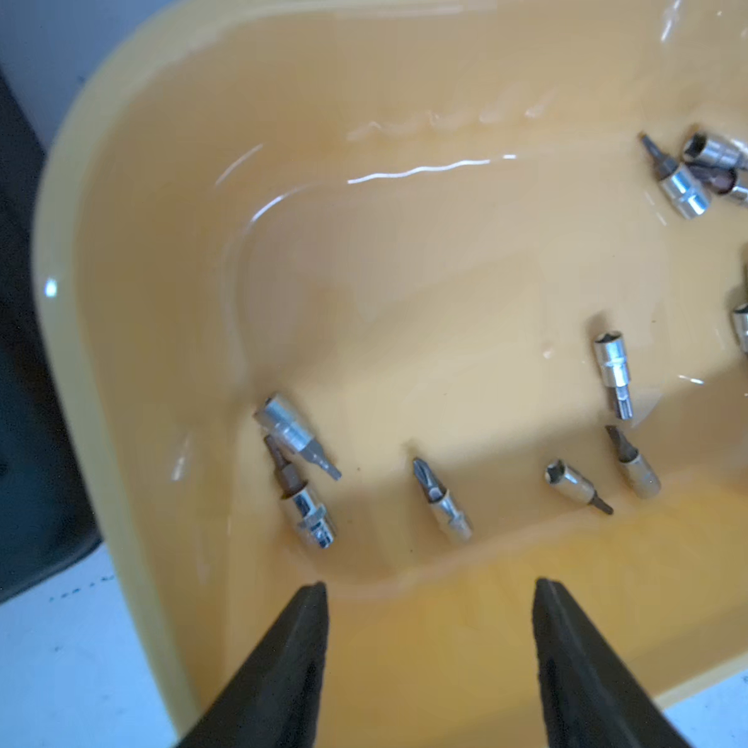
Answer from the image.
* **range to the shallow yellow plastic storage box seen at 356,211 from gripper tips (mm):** 104
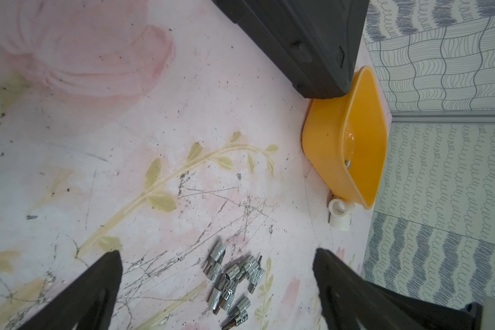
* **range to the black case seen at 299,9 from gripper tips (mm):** 202
